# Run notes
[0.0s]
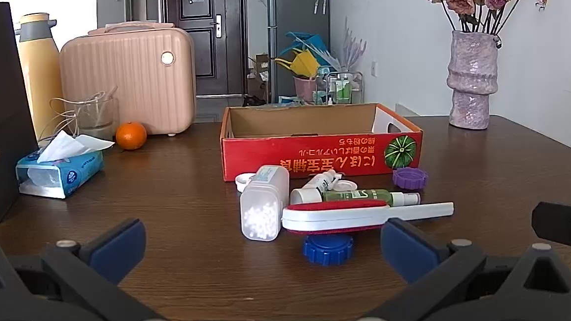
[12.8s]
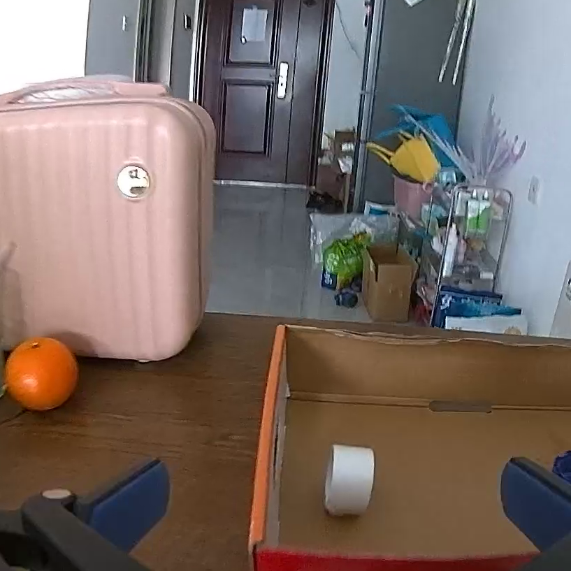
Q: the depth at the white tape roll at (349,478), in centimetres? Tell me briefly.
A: Somewhere near 30.9cm.
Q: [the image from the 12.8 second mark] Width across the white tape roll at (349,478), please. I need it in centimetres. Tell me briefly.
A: Looks like 2.9cm.
